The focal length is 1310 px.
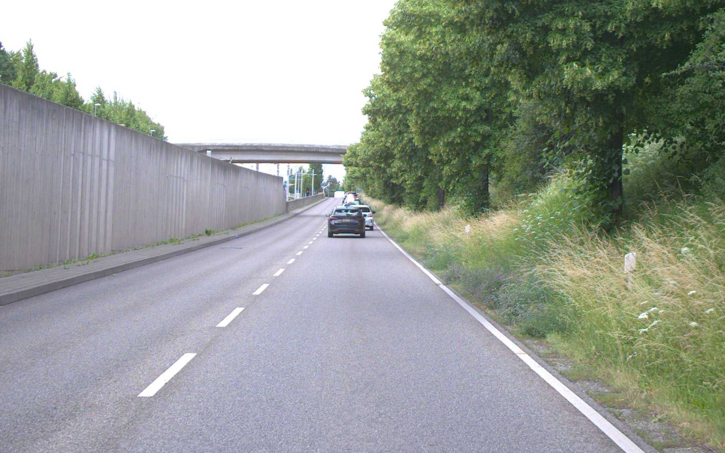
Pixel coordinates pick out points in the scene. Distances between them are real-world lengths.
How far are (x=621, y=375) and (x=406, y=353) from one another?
2681mm

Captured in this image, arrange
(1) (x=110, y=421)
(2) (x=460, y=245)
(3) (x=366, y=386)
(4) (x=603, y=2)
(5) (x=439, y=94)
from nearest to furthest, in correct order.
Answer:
(1) (x=110, y=421), (3) (x=366, y=386), (4) (x=603, y=2), (2) (x=460, y=245), (5) (x=439, y=94)

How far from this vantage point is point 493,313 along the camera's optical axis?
1924 centimetres

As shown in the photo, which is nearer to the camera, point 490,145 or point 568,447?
point 568,447

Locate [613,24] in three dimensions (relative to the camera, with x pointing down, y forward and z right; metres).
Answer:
(-2.78, 18.17, 3.48)

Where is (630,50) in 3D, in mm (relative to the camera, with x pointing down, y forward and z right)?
(-2441, 18265, 3734)

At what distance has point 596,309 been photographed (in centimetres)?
1439

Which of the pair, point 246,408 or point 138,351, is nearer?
point 246,408

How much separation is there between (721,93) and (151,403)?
34.3 ft

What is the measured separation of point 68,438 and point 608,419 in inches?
153

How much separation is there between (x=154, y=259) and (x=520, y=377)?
2118cm

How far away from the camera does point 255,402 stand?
1021 centimetres

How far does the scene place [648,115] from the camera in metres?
21.1

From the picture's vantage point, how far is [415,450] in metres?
8.38

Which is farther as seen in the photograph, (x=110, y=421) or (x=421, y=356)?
(x=421, y=356)

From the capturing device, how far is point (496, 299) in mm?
20419

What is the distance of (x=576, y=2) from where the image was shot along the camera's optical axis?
18421mm

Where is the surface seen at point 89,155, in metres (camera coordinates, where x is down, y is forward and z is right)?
(-1.56, 28.84, -6.02)

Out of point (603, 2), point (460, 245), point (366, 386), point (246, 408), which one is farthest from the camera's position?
point (460, 245)

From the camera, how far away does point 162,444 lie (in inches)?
334

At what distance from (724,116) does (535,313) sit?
382 centimetres

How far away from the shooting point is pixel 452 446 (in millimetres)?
8472

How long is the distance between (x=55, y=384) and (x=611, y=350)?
526 centimetres
